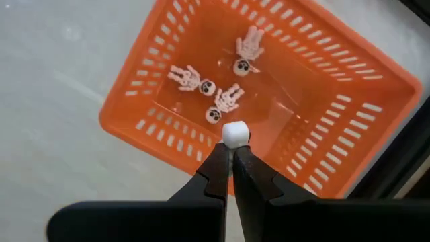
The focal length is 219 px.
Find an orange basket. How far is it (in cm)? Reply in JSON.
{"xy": [376, 101], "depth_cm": 14.3}
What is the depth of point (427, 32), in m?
0.173
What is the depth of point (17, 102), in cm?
16.5
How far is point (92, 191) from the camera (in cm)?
18.8
